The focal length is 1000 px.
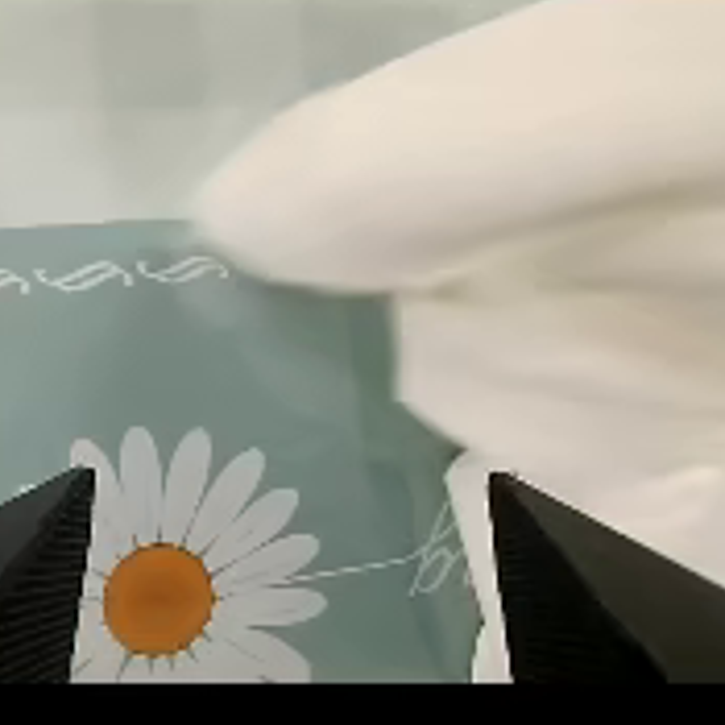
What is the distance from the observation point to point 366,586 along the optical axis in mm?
366

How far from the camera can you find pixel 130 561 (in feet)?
1.10

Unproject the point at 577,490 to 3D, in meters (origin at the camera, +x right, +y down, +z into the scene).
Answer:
(0.085, 0.051, 0.400)

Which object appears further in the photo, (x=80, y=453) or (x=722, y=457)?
(x=722, y=457)

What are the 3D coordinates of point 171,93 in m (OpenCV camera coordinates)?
(-0.068, -0.096, 0.351)

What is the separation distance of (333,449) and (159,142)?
0.13 metres

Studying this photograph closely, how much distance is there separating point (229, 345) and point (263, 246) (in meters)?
0.04

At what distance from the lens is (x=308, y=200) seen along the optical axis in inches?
14.51

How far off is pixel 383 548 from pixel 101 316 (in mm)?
133

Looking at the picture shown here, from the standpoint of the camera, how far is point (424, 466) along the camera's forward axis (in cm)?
37.9

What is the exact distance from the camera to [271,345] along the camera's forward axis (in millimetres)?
360

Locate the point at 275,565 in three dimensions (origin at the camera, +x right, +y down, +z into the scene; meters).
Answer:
(-0.031, 0.072, 0.354)

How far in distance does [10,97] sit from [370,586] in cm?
21.4

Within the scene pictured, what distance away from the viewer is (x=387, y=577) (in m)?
0.37

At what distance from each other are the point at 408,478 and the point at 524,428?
0.05m

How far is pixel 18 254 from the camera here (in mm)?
329

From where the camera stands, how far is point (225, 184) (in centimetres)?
35.7

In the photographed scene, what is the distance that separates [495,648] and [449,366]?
0.11m

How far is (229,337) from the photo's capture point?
13.95 inches
